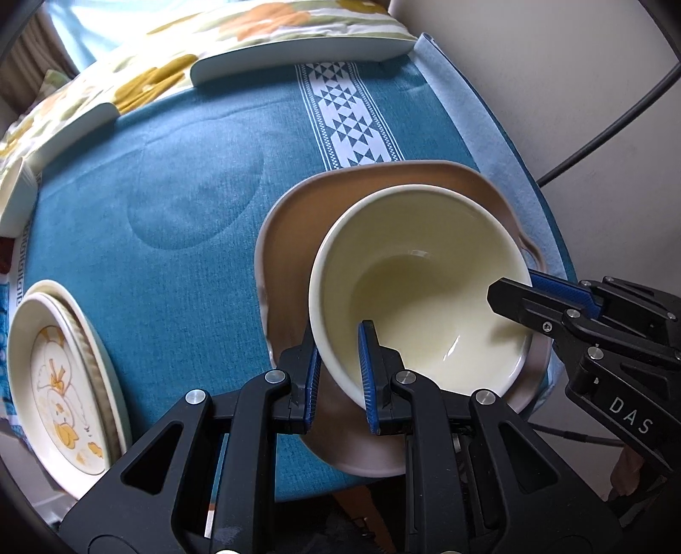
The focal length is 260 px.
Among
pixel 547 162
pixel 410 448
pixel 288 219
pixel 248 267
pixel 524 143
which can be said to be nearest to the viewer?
pixel 410 448

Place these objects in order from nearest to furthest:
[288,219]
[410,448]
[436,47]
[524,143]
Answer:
1. [410,448]
2. [288,219]
3. [436,47]
4. [524,143]

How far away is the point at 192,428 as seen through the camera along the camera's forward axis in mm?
50

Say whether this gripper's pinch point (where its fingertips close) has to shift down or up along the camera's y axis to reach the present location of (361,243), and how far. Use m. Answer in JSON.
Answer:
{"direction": "up", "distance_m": 0.044}

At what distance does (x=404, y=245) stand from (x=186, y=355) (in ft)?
0.506

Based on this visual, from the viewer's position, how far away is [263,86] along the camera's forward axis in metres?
0.215

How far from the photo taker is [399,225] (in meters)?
0.131

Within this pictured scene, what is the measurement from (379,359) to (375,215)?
6.5 centimetres

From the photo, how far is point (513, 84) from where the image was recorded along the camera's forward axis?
0.446 m

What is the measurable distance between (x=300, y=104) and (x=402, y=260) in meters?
0.177

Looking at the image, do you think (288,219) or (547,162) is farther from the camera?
(547,162)

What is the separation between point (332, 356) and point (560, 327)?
94 millimetres

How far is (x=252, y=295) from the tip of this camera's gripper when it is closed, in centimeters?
6.6

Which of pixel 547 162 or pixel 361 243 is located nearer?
pixel 361 243

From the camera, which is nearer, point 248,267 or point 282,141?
point 248,267

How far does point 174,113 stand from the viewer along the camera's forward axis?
0.647 feet

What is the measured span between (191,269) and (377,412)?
0.153 metres

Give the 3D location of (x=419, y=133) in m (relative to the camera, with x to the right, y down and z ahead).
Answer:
(0.074, -0.120, 0.217)

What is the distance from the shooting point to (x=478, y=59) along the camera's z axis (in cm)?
51.2

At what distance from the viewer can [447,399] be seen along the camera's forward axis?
69mm

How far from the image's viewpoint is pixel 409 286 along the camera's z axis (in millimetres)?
149

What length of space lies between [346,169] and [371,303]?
2.86 inches

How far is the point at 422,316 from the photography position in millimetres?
146

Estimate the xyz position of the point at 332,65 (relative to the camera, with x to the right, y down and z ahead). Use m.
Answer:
(-0.009, -0.215, 0.230)

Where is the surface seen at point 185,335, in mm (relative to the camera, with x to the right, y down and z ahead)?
(-104, 49, 148)

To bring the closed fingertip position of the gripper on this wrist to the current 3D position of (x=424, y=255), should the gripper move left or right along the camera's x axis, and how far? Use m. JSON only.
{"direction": "right", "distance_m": 0.048}

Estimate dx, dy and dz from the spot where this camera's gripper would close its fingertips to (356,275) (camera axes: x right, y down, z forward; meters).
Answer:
(0.008, -0.027, 0.006)
